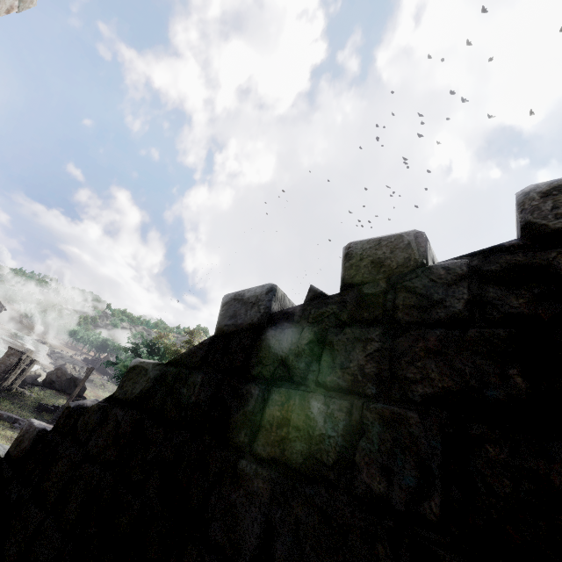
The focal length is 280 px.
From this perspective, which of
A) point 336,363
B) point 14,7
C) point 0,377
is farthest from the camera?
point 0,377

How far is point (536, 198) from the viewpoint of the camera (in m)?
1.69

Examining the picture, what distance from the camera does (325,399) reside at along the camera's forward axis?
1.72m

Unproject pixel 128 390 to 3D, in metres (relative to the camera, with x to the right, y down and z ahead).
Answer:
(-1.57, 1.13, 2.90)

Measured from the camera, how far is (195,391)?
242 centimetres

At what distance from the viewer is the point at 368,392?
161 cm

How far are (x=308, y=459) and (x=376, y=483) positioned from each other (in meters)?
0.38

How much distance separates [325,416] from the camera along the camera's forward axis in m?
1.66

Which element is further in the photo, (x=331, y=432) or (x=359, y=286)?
(x=359, y=286)

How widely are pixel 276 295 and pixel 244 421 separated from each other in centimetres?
107

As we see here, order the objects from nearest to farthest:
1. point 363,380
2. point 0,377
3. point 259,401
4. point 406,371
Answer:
point 406,371 < point 363,380 < point 259,401 < point 0,377

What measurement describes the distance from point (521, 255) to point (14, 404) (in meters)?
33.6

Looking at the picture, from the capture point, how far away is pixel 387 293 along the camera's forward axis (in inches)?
76.1

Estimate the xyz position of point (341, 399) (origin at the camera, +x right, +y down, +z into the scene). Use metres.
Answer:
(0.36, 0.70, 1.67)

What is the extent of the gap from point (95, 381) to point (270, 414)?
277 feet

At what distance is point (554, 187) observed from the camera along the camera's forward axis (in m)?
1.67

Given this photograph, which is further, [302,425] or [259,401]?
[259,401]

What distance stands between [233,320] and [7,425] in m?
24.1

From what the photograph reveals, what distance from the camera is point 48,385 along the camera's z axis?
39000 millimetres

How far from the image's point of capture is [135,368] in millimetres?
3068

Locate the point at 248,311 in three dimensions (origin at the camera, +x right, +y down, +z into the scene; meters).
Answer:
(-0.31, 0.28, 2.61)

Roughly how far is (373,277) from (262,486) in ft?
4.99

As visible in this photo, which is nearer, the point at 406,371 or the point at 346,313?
the point at 406,371
